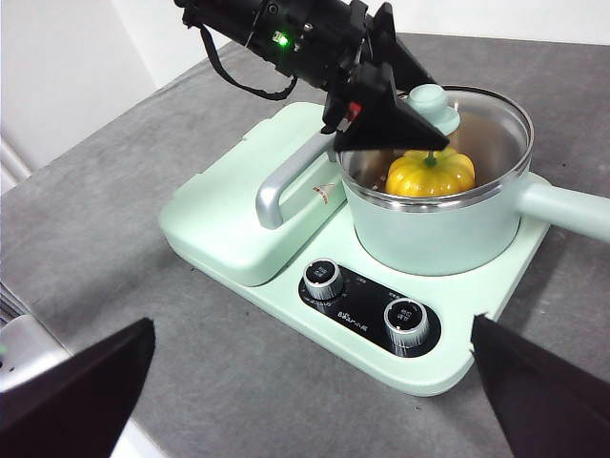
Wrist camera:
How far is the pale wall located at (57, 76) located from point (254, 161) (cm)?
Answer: 120.2 centimeters
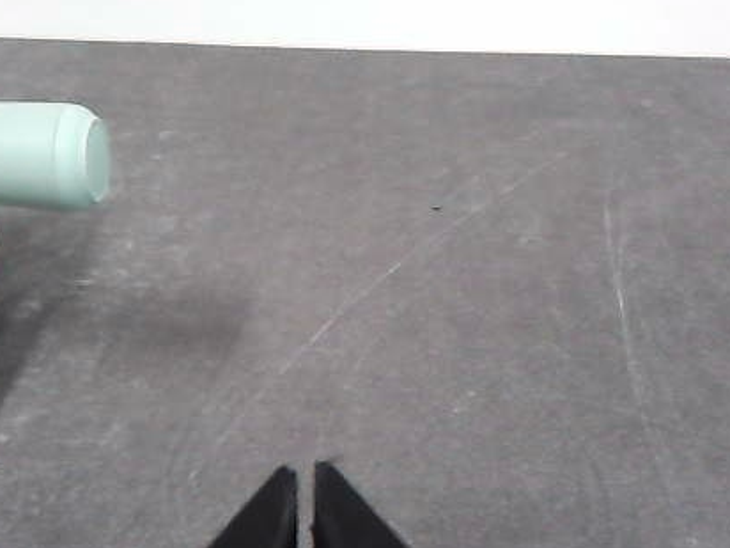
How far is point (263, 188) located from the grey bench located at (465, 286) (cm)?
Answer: 14.2 centimeters
